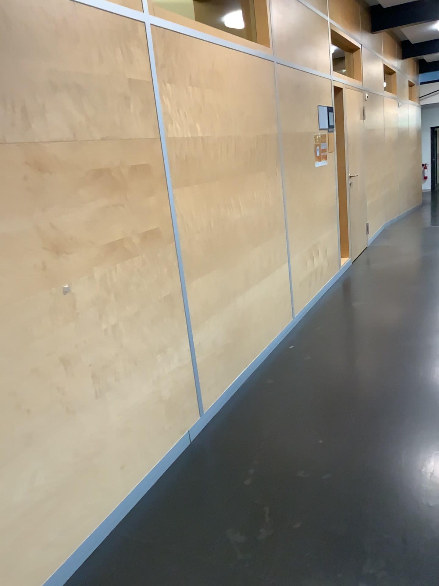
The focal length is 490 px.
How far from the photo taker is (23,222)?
1.59 metres

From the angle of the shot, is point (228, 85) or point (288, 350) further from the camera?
point (288, 350)

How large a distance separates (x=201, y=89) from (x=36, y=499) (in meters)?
2.11

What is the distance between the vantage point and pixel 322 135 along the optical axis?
15.6ft

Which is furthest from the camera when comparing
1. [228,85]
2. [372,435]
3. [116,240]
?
[228,85]

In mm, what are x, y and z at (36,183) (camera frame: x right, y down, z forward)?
(-614, -349, 1639)

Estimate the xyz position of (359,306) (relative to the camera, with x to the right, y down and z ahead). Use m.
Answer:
(1.23, 0.18, 4.26)

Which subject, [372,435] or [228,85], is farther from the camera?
[228,85]

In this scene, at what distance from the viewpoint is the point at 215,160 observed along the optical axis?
9.17 feet

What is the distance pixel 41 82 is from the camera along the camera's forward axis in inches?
64.8

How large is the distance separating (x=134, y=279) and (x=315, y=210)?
2.84m

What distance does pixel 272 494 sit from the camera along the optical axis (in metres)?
2.09

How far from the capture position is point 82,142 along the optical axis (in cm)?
183

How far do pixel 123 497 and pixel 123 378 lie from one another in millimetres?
523

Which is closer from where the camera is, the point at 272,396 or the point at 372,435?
the point at 372,435

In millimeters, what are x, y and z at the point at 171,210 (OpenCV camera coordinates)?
(-232, -375, 2398)

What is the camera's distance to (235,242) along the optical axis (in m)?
3.05

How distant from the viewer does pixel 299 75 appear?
4062 mm

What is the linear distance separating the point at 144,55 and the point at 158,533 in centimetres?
202

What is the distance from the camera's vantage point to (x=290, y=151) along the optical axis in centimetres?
396

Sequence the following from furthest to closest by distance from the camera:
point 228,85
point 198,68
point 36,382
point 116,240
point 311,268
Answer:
point 311,268, point 228,85, point 198,68, point 116,240, point 36,382

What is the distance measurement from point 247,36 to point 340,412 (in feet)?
8.00

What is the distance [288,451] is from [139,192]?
1426 millimetres
